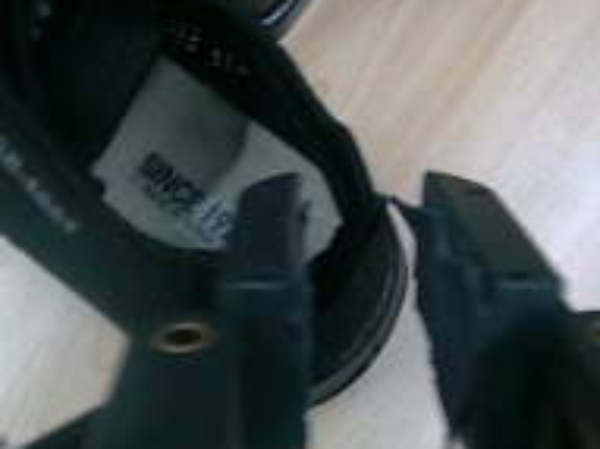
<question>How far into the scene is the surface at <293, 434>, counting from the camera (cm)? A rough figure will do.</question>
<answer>9 cm.</answer>
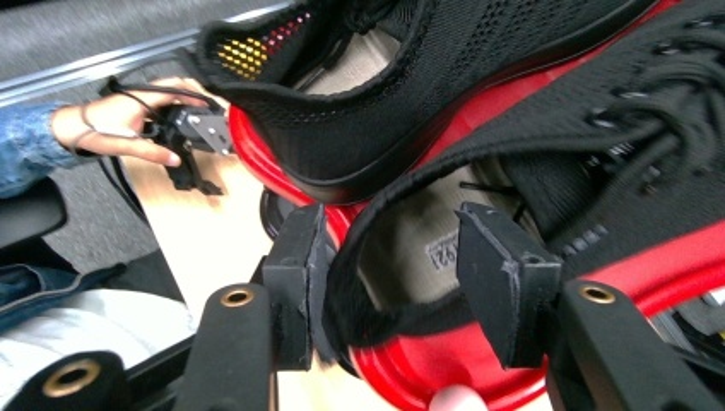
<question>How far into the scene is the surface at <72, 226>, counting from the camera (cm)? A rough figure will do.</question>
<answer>106 cm.</answer>
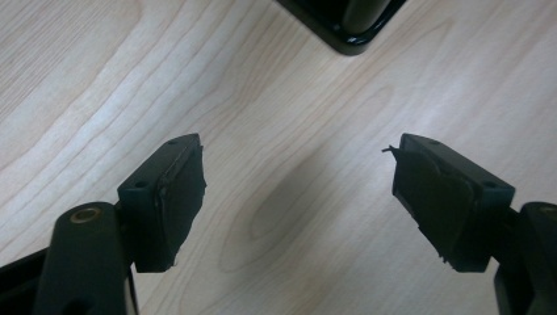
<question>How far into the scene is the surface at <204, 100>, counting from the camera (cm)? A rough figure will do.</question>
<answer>14 cm.</answer>
